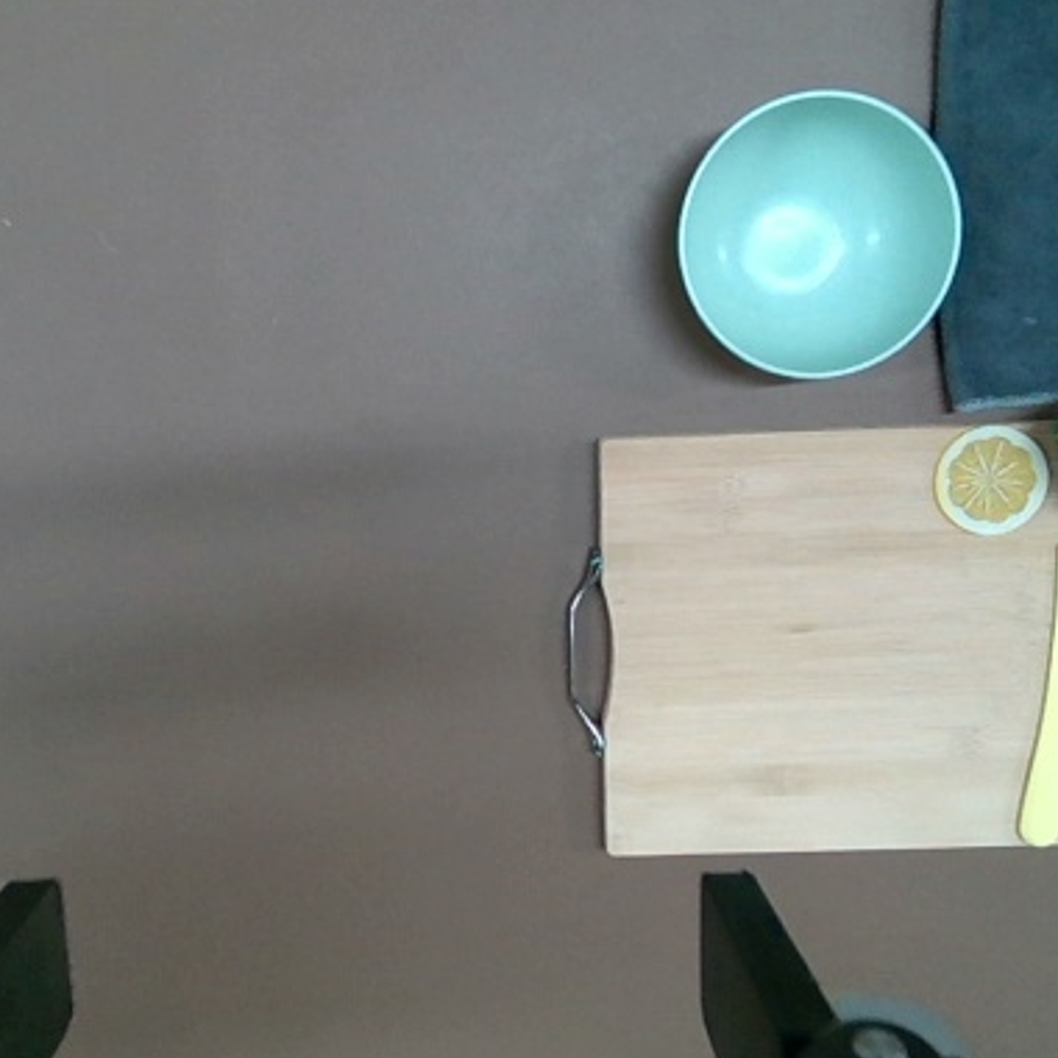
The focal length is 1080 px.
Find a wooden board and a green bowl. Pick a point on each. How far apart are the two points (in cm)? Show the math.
Wooden board: pixel (831, 655), depth ≈ 58.5 cm
Green bowl: pixel (819, 218), depth ≈ 54.5 cm
Gap in the image plane ≈ 22.8 cm
Depth gap = 58.5 − 54.5 = 4.0 cm
Distance = √(gap in the image plane² + depth gap²) = √(22.8² + 4.0²) = 23.1 cm
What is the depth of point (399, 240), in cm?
56.1
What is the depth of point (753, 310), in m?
0.548
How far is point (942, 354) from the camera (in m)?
0.564
